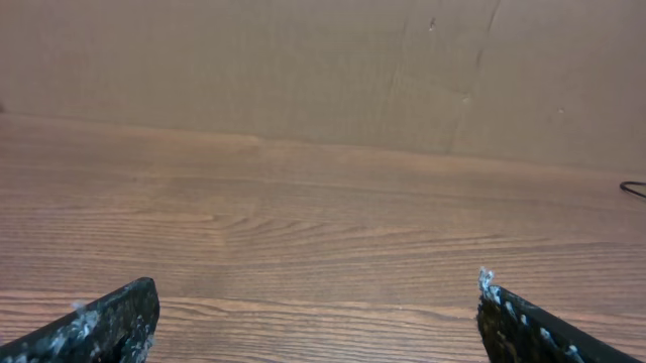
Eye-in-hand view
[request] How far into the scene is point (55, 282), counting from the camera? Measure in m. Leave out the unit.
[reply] 0.285
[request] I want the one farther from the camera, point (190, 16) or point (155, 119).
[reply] point (155, 119)
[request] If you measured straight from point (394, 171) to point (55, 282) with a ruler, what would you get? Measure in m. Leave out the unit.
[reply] 0.454
